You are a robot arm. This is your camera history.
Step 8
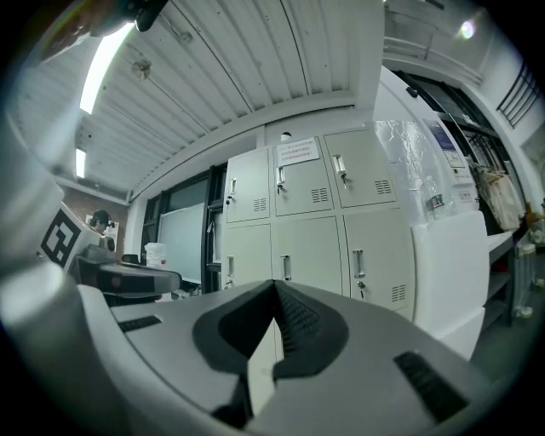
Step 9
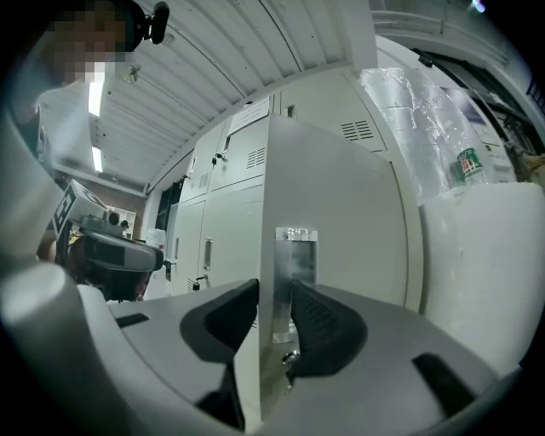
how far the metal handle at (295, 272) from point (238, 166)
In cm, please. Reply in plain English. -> The straight-line distance between the metal handle at (295, 272) and point (238, 166) is 40.2cm.
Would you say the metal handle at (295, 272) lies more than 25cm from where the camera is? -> No
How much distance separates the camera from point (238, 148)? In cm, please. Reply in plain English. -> Point (238, 148) lies at roughly 43.9cm from the camera.
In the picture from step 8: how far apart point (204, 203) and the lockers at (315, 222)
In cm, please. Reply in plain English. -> The estimated distance from the lockers at (315, 222) to point (204, 203) is 180.8cm.
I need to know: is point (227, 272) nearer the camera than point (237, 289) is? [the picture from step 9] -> No
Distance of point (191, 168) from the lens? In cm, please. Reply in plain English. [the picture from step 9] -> The photo places point (191, 168) at a depth of 63.6cm.
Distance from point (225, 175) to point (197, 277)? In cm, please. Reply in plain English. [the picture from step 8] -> From point (197, 277) to point (225, 175) it is 167.2cm.
